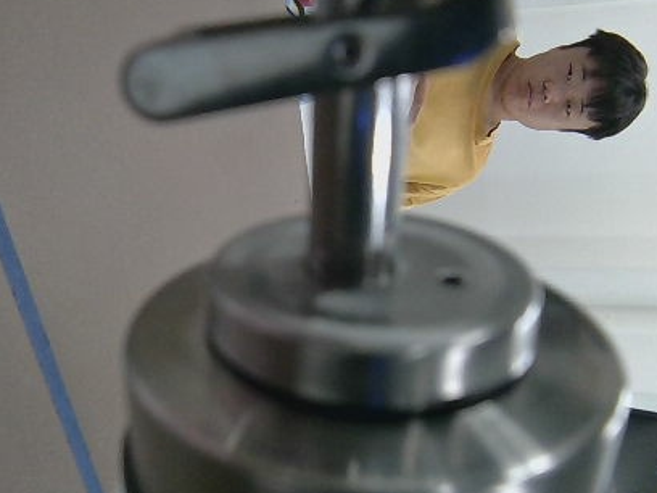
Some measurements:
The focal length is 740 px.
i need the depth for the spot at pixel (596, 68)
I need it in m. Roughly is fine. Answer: Its depth is about 1.56 meters.
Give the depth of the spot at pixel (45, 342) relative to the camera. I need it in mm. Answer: About 304 millimeters.
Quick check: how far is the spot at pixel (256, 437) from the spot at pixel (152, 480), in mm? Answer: It's about 30 millimeters.
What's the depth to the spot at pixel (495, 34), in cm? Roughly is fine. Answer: Estimated at 15 centimeters.
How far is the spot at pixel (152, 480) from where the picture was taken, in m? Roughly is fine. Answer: About 0.16 meters.
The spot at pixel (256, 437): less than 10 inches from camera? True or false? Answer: True
